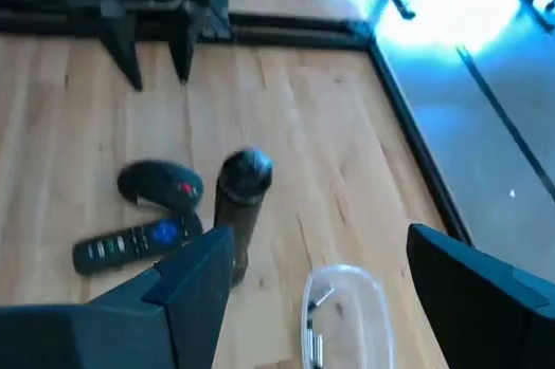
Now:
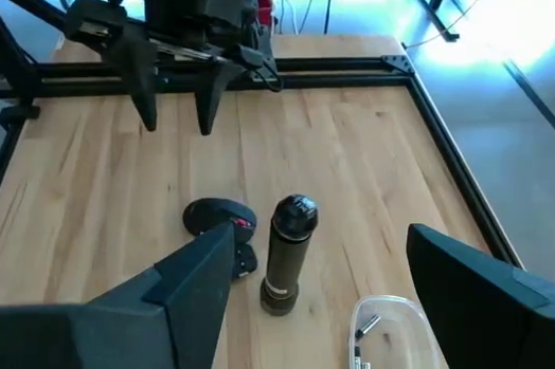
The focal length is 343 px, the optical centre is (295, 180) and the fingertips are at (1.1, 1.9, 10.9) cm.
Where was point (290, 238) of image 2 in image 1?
[240, 199]
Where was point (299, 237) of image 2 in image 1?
[249, 198]
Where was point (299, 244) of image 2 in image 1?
[250, 208]
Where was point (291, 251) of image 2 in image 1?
[241, 216]
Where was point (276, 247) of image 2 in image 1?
[224, 212]
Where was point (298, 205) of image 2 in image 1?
[249, 162]
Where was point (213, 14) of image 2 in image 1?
out of view
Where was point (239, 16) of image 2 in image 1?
out of view
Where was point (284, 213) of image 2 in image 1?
[232, 170]
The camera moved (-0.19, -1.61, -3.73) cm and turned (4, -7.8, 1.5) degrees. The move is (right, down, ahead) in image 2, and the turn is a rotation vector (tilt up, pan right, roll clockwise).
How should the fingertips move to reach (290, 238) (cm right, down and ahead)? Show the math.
Match in image 1: (240, 199)
Lens distortion: small
Corrected for the turn = (240, 199) rotated by (-4, 7.8, -1.5) degrees = (288, 224)
Disparity in y = 224 - 238 = -14 px
Pixels from centre = 224 - 180 = 44 px
Depth = (focal length * move down - pixels from centre * move ahead) / disparity = (343 * (-1.61) - 44 * (-3.73)) / (-14) = (-552.23 - (-164.12)) / (-14) = -388.11 / (-14) = 27.7 cm
Right of the camera = (x - centre x) * depth / focal length = (290 - 295) * 27.7 / 343 = -0.4 cm
Down from the camera = (y - centre y) * depth / focal length = (238 - 180) * 27.7 / 343 = 4.7 cm
From the fingertips = (right, down, depth) - fingertips = (-0.4, 4.7, 27.7) - (1.1, 1.9, 10.9) = (-1.5, 2.8, 16.8) cm
Would the fingertips close on that exact spot? no
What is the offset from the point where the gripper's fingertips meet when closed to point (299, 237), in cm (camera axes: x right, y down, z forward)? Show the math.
Match in image 1: (249, 198)
Lens distortion: small
Corrected for the turn = (249, 198) rotated by (-4, 7.8, -1.5) degrees = (297, 222)
Disparity in y = 222 - 237 = -15 px
Pixels from centre = 222 - 180 = 42 px
Depth = (focal length * move down - pixels from centre * move ahead) / disparity = (343 * (-1.61) - 42 * (-3.73)) / (-15) = (-552.23 - (-156.66)) / (-15) = -395.57 / (-15) = 26.4 cm
Right of the camera = (x - centre x) * depth / focal length = (299 - 295) * 26.4 / 343 = 0.3 cm
Down from the camera = (y - centre y) * depth / focal length = (237 - 180) * 26.4 / 343 = 4.4 cm
From the fingertips = (right, down, depth) - fingertips = (0.3, 4.4, 26.4) - (1.1, 1.9, 10.9) = (-0.8, 2.5, 15.5) cm
Would the fingertips close on that exact spot? no
